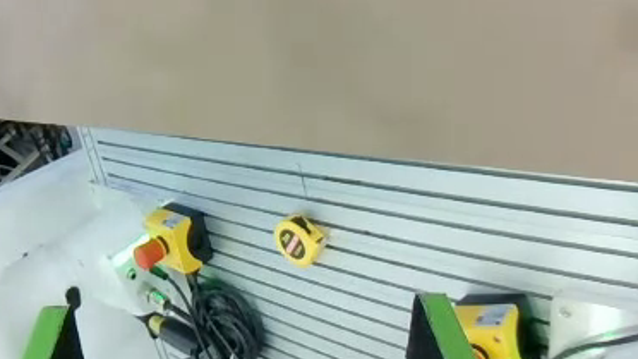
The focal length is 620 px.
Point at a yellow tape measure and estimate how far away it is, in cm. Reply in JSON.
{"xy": [300, 239], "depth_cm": 70.3}
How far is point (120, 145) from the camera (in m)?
0.981
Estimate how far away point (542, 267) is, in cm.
50.2
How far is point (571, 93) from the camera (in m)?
0.297
